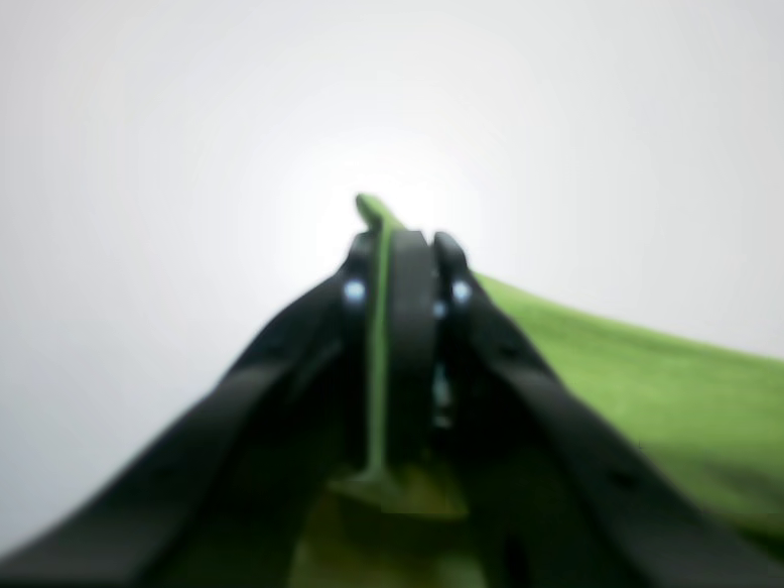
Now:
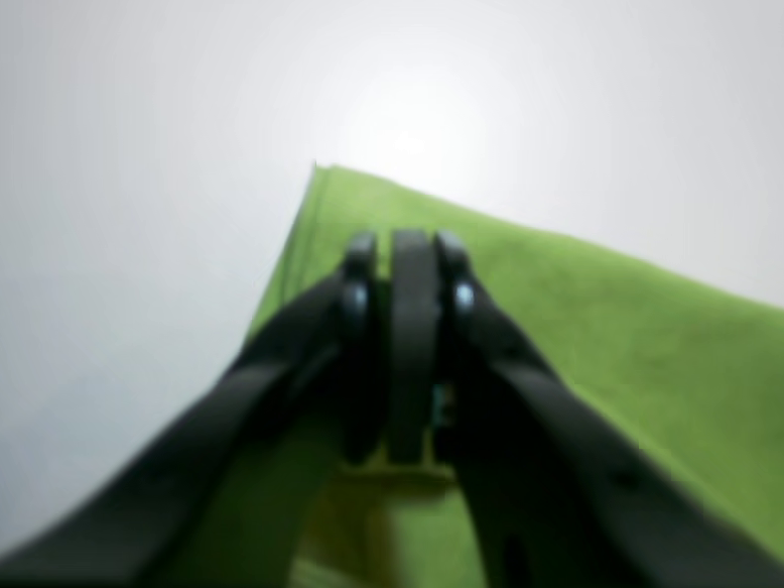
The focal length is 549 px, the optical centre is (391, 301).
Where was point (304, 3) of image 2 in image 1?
[175, 222]
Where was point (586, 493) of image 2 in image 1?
on the gripper
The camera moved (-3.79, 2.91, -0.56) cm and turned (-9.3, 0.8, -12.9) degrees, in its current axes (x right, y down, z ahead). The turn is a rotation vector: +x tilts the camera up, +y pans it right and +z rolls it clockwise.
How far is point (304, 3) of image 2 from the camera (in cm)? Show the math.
Match in image 1: (175, 222)
Lens distortion: small
With the camera's turn undone = (175, 222) rotated by (9.3, -0.8, 12.9) degrees = (191, 78)
Parallax in x = 191 − 304 = -113 px
Pixels from centre = 191 − 391 = -200 px
Depth = (focal length × move right − pixels from centre × move ahead) / parallax = (549 × (-3.79) − (-200) × (-0.56)) / (-113) = (-2080.71 − 112) / (-113) = -2192.71 / (-113) = 19.4 cm
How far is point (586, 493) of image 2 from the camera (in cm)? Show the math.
Match in image 1: it moves with the camera, so can't triangulate
Depth ≈ 6.0 cm
